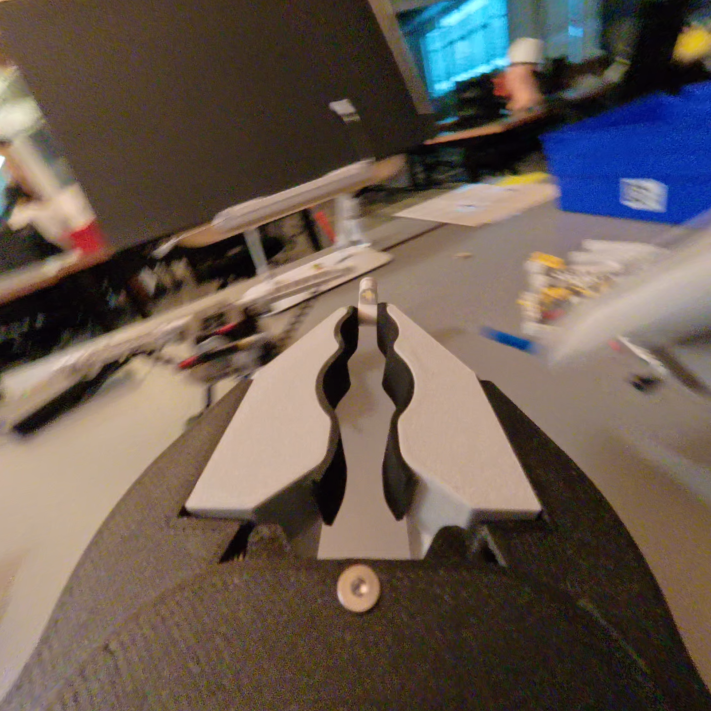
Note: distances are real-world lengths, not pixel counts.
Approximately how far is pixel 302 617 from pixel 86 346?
726 mm

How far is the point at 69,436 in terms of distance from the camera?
378 millimetres

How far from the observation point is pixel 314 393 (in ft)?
0.298

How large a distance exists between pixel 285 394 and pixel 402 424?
0.099 ft

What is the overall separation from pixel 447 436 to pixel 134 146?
0.498 meters

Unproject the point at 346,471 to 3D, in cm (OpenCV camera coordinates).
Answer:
(-0.5, 7.5, 23.4)

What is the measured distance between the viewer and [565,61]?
384.6cm

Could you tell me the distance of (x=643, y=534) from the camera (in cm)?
15.6

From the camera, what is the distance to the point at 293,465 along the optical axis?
73mm

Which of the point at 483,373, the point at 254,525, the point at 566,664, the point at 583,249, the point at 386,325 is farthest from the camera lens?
the point at 583,249

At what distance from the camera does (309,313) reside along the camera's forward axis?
1.560 feet

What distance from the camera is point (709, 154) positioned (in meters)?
0.315

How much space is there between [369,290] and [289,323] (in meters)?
0.333

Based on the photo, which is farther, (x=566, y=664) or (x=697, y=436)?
(x=697, y=436)

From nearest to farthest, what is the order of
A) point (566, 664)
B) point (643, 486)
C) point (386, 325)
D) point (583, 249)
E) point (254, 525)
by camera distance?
point (566, 664) → point (254, 525) → point (386, 325) → point (643, 486) → point (583, 249)

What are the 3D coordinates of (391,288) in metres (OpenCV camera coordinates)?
(0.047, -0.088, 0.464)

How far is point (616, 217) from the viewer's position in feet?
1.444

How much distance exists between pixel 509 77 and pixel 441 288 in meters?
2.809

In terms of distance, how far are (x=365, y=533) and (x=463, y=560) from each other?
15.2 centimetres

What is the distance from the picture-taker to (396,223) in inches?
29.33

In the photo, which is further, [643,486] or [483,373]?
[483,373]

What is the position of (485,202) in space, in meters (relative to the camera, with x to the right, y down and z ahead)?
(0.250, -0.294, 0.671)
